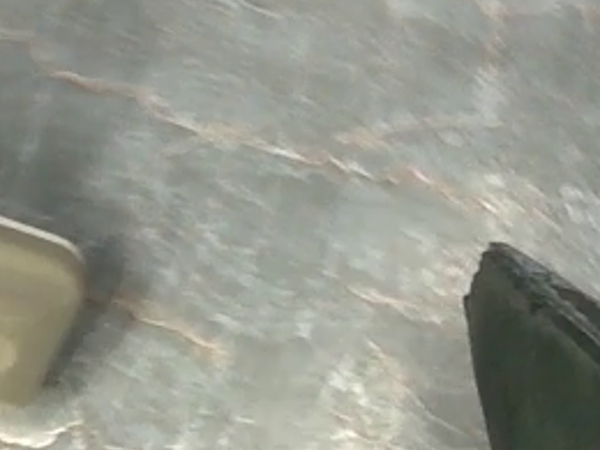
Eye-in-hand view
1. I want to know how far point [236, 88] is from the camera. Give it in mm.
238 mm
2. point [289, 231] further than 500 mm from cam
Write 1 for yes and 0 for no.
0
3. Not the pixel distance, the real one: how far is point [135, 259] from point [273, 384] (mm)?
49 mm
